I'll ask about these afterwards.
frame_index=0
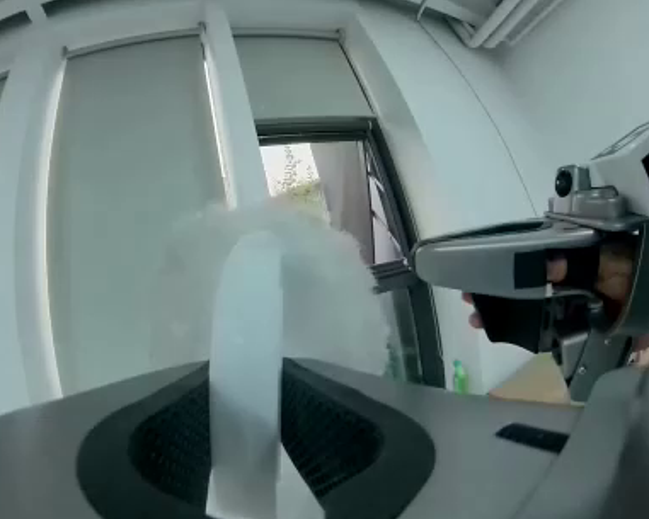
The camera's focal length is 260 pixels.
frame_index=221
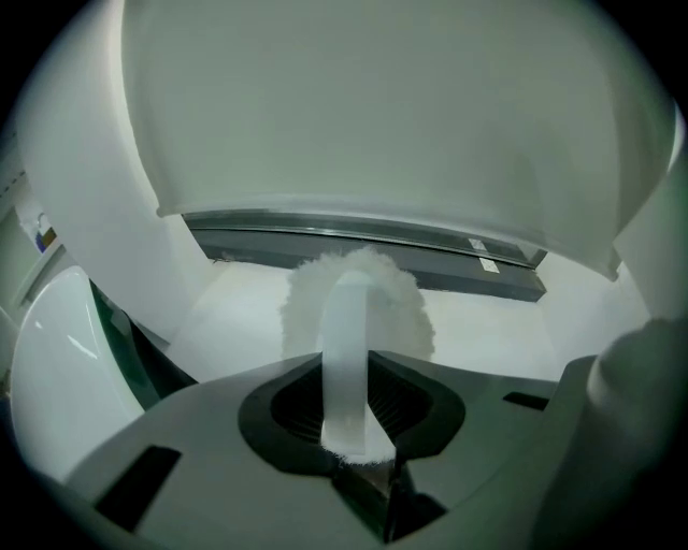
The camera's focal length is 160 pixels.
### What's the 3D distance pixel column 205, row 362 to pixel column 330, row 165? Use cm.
43.2

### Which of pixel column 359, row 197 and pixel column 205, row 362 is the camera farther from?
pixel column 359, row 197

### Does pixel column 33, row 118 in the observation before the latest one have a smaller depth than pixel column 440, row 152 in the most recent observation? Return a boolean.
false

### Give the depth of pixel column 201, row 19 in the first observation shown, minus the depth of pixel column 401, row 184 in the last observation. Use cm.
59.6

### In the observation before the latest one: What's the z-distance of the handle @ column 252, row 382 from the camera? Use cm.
8.1

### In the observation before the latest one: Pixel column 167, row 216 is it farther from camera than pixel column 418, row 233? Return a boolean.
false

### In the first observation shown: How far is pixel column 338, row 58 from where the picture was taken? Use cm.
128.2

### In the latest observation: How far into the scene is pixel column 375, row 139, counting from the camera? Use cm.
24.3

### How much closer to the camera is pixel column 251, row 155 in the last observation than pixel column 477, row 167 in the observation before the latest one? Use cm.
93.5

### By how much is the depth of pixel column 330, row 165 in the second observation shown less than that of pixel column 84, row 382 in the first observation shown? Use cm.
31.0

